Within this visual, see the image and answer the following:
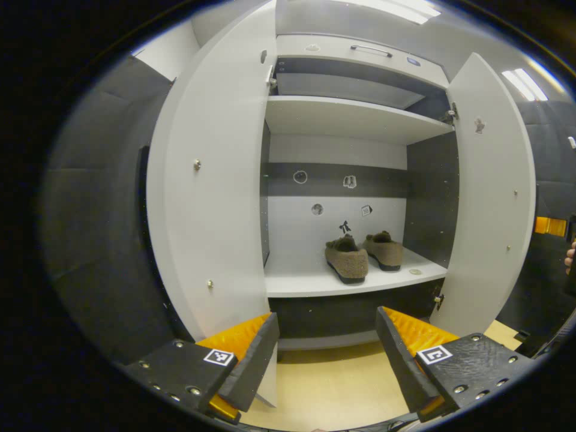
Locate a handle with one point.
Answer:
(371,49)

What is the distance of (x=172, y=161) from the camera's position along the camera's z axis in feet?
0.294

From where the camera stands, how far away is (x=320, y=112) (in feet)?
1.304

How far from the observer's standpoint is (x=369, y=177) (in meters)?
0.625

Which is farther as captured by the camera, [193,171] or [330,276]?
[330,276]

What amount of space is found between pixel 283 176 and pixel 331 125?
24.6cm

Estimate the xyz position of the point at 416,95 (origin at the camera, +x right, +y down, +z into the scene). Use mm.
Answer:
(386, -452, 392)

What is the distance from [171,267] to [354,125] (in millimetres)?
558

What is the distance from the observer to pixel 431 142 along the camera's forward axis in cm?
44.0

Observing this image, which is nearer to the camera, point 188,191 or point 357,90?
point 188,191

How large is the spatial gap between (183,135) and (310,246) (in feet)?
2.025

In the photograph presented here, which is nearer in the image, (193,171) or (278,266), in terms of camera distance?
(193,171)

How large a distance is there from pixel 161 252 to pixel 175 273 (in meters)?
0.017

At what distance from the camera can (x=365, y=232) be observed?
65.6 centimetres

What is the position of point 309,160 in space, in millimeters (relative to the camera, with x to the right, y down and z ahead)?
(68, -216, 628)

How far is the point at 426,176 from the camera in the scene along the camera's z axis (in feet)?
1.616

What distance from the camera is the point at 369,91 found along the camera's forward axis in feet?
1.477

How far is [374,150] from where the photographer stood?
1.995 feet
